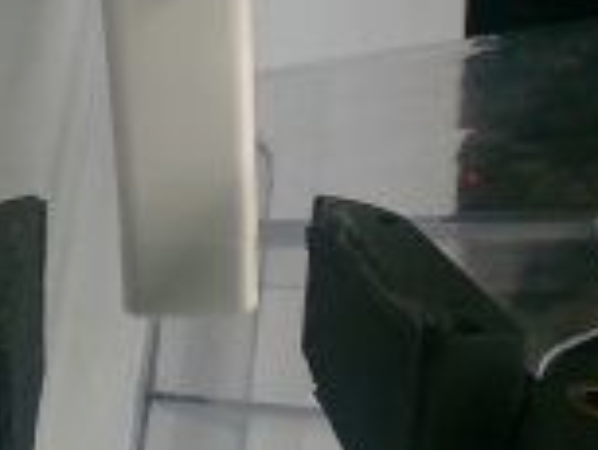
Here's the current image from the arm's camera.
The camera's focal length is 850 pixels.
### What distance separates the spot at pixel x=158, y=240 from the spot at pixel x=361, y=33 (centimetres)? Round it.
28 cm

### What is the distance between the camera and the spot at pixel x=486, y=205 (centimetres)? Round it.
19 cm

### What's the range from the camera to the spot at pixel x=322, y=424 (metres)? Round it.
0.18 m

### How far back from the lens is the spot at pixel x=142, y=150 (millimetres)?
111 mm

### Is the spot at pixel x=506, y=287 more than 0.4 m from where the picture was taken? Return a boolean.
False

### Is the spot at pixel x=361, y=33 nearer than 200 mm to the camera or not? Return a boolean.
False

